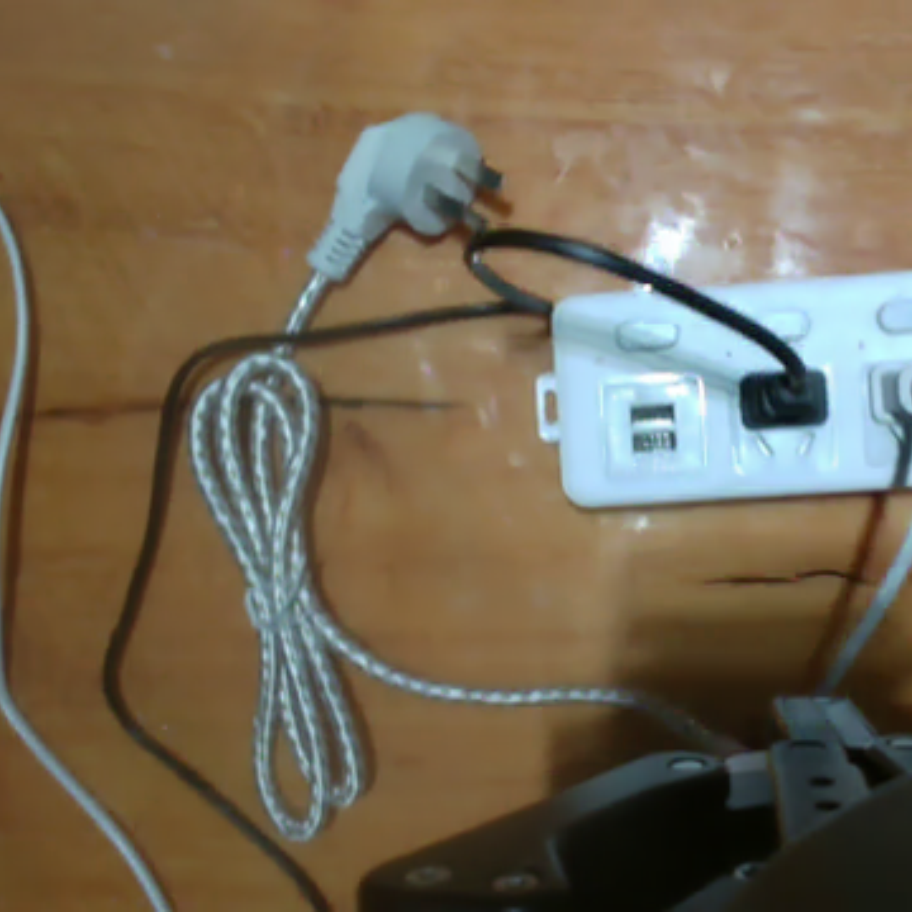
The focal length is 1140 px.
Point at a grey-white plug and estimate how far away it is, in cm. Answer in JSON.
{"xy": [414, 178], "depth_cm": 36.9}
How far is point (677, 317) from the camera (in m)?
0.368
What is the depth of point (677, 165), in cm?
39.9
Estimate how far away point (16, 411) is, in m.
0.403
